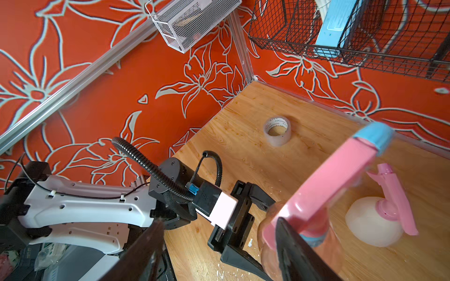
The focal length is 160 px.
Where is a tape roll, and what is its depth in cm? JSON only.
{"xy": [277, 141], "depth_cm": 54.6}
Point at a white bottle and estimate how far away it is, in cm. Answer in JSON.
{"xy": [378, 218], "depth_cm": 27.1}
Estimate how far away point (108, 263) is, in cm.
57.8
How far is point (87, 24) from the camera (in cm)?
44.9
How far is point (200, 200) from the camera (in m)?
0.187
